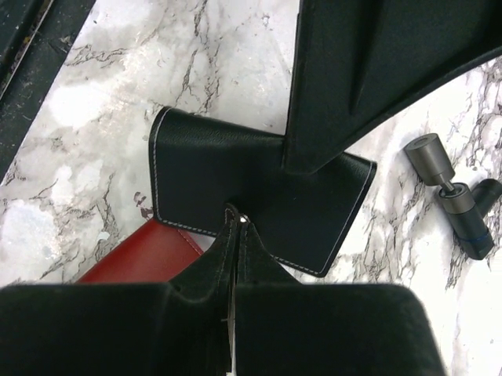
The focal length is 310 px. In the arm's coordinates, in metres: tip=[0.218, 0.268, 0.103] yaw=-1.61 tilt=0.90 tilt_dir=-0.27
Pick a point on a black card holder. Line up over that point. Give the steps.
Black card holder: at (209, 164)
Spot straight below the gripper: (214, 216)
Error right in the picture ≈ -0.014 m
Error up in the picture ≈ 0.031 m
Picture right, in the arm's axes = (cos(yaw), sin(yaw)) = (cos(-1.61), sin(-1.61)) = (-0.039, -0.999)
Picture up, in the arm's axes = (-sin(yaw), cos(yaw)) = (0.999, -0.039)
Move = error right * picture right + error up * picture up = -0.014 * (-0.039, -0.999) + 0.031 * (0.999, -0.039) = (0.032, 0.013) m
New position = tip + move = (0.218, 0.268) + (0.032, 0.013) = (0.250, 0.281) m
Length of the move = sqrt(0.032^2 + 0.013^2) = 0.035 m
Lined up before moving (within 0.02 m)? 0.035 >= 0.02, so no
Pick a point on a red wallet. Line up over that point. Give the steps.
Red wallet: at (155, 254)
Spot straight below the gripper: (214, 216)
Error right in the picture ≈ -0.043 m
Error up in the picture ≈ -0.023 m
Picture right, in the arm's axes = (cos(yaw), sin(yaw)) = (cos(-1.61), sin(-1.61)) = (-0.039, -0.999)
Picture up, in the arm's axes = (-sin(yaw), cos(yaw)) = (0.999, -0.039)
Move = error right * picture right + error up * picture up = -0.043 * (-0.039, -0.999) + (-0.023) * (0.999, -0.039) = (-0.021, 0.044) m
New position = tip + move = (0.218, 0.268) + (-0.021, 0.044) = (0.197, 0.312) m
Length of the move = sqrt((-0.021)^2 + 0.044^2) = 0.049 m
Lined up before moving (within 0.02 m)? 0.049 >= 0.02, so no
